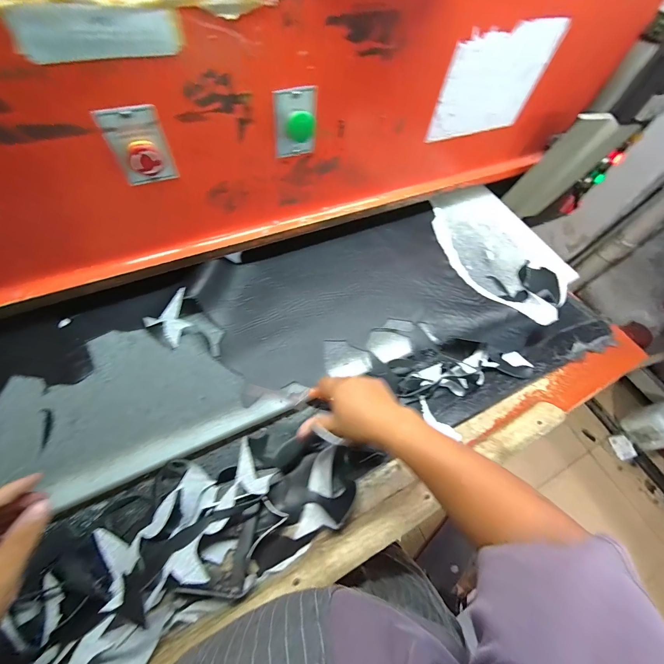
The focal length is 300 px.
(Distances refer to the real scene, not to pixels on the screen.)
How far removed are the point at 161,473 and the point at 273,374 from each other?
21.4 centimetres

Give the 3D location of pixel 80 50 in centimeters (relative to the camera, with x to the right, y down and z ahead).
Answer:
(-24.2, -27.1, 28.8)

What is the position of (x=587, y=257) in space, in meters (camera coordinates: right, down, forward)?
(1.465, -0.427, 1.716)

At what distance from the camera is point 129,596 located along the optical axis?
0.33 metres

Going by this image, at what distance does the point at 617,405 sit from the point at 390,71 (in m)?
2.17

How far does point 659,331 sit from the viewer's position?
168.0 cm

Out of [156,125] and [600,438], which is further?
[600,438]

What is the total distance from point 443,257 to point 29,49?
671 millimetres

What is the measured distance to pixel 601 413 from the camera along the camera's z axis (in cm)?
168.8

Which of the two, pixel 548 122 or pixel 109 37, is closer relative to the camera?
pixel 109 37

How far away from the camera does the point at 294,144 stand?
0.46 meters

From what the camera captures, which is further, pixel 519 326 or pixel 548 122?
pixel 548 122

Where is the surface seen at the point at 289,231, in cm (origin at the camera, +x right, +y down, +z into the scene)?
(-8.4, -19.8, 58.6)

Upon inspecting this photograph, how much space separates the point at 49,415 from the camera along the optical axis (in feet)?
1.40

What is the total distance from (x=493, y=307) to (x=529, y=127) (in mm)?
451

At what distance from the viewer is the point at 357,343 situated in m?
0.55

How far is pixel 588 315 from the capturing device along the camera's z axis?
67.3cm

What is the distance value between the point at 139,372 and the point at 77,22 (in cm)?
40.6

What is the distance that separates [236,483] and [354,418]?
0.20 metres

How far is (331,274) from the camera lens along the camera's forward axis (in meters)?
0.62

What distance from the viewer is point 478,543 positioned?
11.62 inches

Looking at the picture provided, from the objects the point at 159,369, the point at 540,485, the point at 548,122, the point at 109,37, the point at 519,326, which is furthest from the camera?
the point at 540,485

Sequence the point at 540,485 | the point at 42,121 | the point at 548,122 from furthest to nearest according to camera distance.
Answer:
the point at 540,485
the point at 548,122
the point at 42,121
